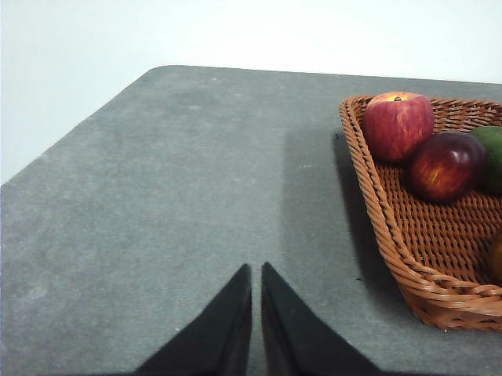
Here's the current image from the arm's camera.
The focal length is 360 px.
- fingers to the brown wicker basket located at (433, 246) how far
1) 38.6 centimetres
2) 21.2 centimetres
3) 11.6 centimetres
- 2
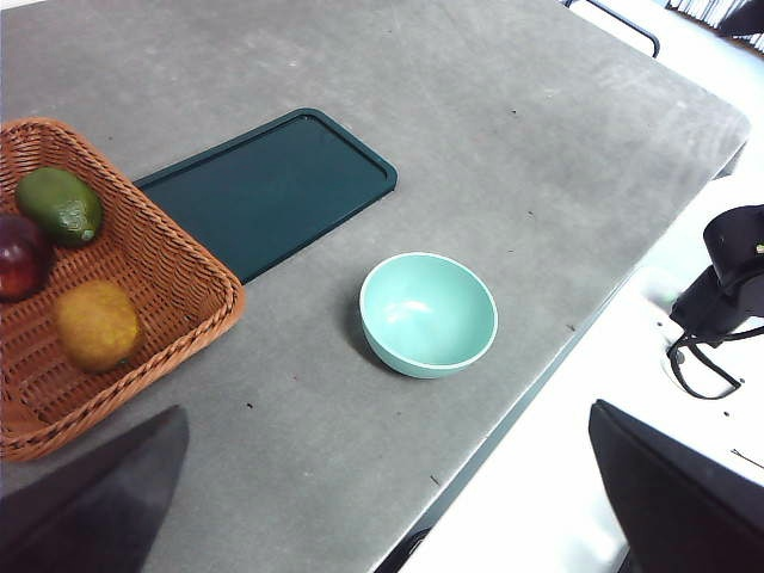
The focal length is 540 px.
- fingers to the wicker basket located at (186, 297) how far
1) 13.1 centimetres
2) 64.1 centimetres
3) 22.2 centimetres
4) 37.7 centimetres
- 4
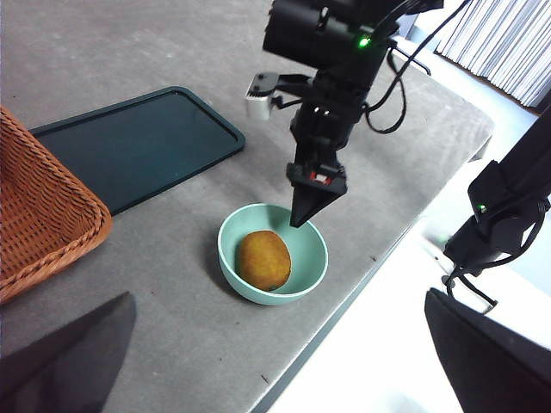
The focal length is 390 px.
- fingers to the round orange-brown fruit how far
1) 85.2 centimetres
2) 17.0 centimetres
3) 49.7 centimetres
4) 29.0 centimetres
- 4
